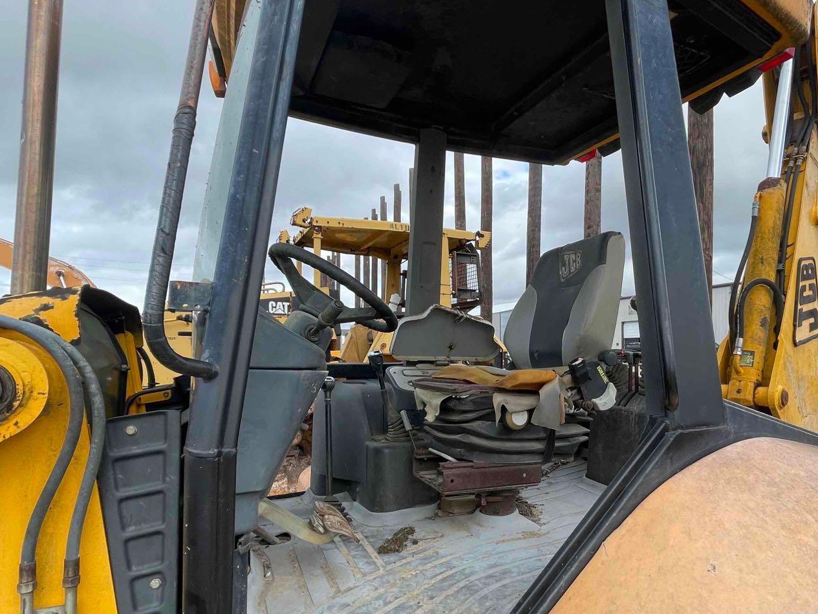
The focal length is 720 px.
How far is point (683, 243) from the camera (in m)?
1.39
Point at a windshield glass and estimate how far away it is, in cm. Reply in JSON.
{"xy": [226, 138], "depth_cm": 130.6}
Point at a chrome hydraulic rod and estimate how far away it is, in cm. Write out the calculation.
Pixel: (780, 119)
Edge pixels: (773, 177), (793, 54)
Size in the image = √((793 - 773)² + (177 - 54)²) = 125 px
Real size ≈ 35.2 cm
Depth = focal length × real size / size in the image = 720 × 35.2 / 125 = 202.8 cm
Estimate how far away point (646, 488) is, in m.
1.29
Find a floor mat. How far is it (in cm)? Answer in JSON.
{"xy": [388, 604], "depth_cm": 159.1}
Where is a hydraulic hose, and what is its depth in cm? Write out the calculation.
Pixel: (741, 269)
Edge pixels: (731, 341), (756, 193)
Size in the image = √((756 - 731)² + (341 - 193)²) = 150 px
Real size ≈ 49.5 cm
Depth = focal length × real size / size in the image = 720 × 49.5 / 150 = 237.6 cm
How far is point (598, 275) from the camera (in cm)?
271.1
